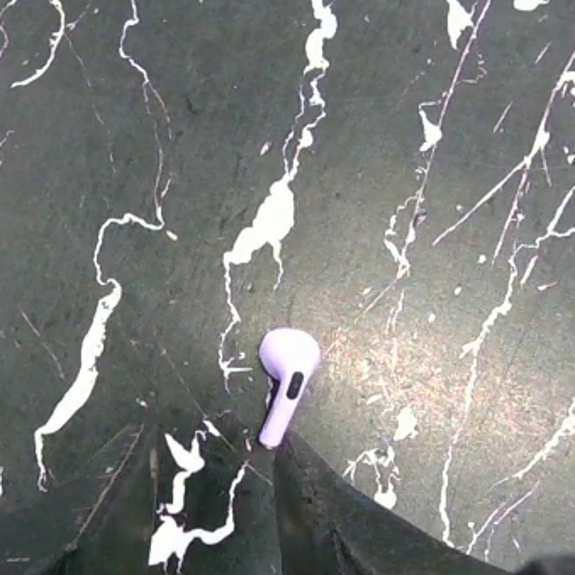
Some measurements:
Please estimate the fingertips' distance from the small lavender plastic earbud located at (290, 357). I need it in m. About 0.041 metres.
